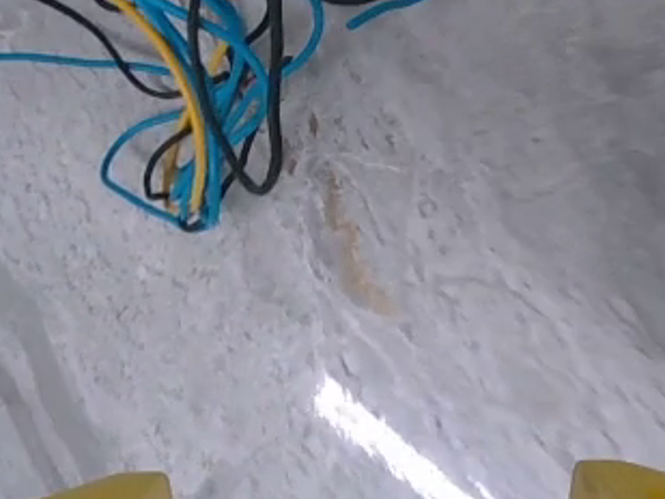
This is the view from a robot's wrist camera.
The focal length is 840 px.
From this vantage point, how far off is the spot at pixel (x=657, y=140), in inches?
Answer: About 6.0 inches from the camera.
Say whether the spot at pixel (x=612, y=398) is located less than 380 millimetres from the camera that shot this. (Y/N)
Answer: Y.
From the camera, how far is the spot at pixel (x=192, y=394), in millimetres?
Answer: About 205 millimetres from the camera.
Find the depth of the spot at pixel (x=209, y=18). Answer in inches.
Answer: Estimated at 7.3 inches.
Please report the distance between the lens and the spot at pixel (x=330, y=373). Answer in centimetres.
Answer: Roughly 18.7 centimetres from the viewpoint.
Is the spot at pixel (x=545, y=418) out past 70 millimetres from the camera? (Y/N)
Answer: Y.
